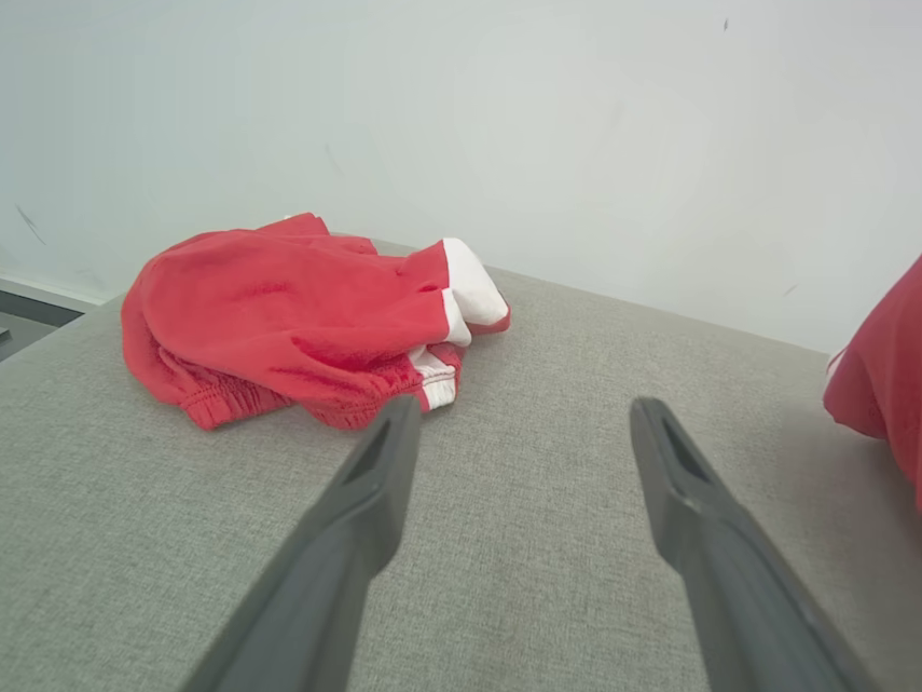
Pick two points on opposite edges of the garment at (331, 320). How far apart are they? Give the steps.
Real size ≈ 21.5 cm
Edge pixels: (122, 322), (509, 319)
Size in pixels = sqrt((509 - 122)^2 + (322 - 319)^2) = 387 px
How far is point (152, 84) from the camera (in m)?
0.603
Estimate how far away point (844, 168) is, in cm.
56.0
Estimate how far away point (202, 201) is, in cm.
66.6
